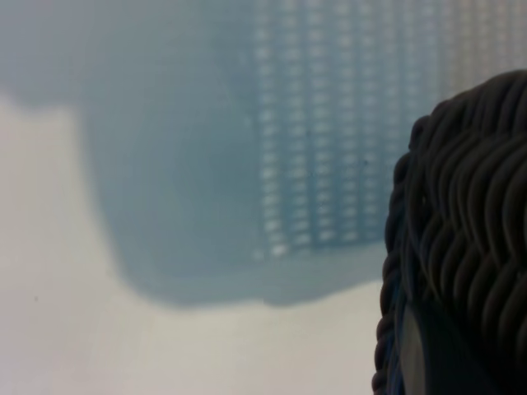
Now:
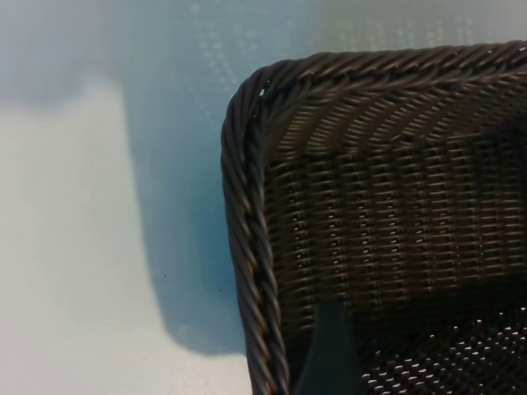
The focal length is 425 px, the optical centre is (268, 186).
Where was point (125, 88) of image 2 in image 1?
out of view
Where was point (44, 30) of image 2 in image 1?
out of view
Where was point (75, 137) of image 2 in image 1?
out of view
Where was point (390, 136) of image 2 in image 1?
out of view
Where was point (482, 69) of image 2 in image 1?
out of view
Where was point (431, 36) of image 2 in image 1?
out of view
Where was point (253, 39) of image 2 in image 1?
out of view
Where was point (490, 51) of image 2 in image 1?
out of view
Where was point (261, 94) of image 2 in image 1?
moved
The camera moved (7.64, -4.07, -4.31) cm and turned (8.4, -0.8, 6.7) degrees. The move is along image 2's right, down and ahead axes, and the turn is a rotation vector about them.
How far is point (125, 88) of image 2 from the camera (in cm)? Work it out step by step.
Match in image 1: out of view, so can't triangulate
Depth ≈ 21.0 cm
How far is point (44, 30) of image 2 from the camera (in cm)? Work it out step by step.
Match in image 1: out of view, so can't triangulate
Depth ≈ 19.8 cm
